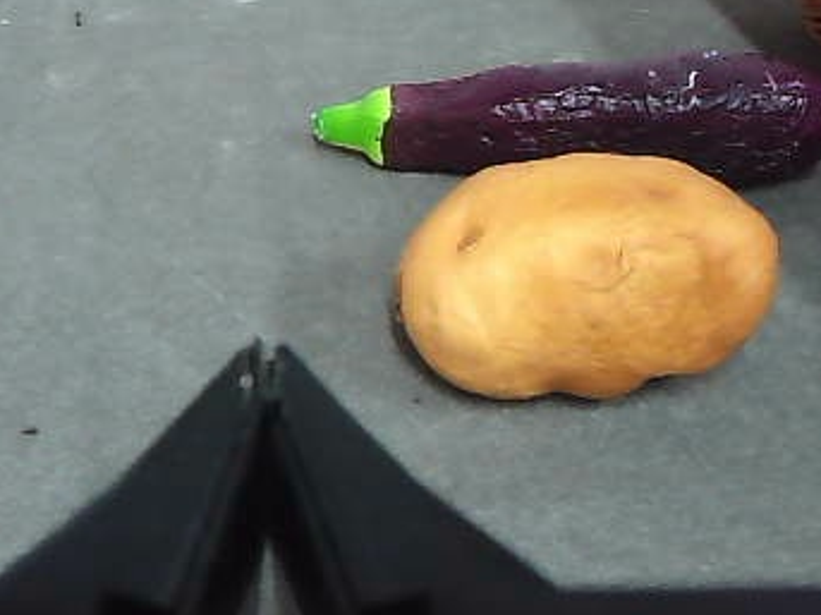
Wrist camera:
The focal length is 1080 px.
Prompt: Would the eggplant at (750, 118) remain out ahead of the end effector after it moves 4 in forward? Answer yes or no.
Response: yes

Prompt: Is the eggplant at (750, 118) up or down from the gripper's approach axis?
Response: down

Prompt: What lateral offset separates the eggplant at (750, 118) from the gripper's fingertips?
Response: 15.5 cm to the right

